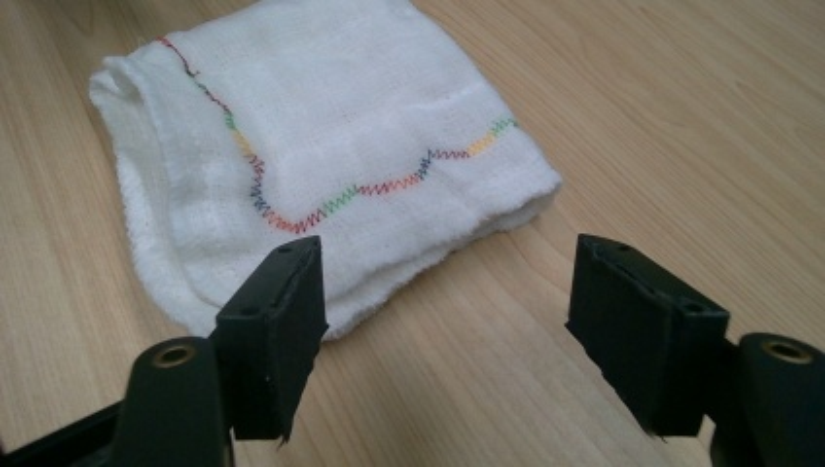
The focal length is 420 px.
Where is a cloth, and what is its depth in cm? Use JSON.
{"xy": [308, 119], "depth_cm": 15.6}
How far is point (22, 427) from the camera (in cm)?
12.0
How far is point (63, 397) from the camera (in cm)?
12.5
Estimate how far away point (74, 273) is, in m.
0.14
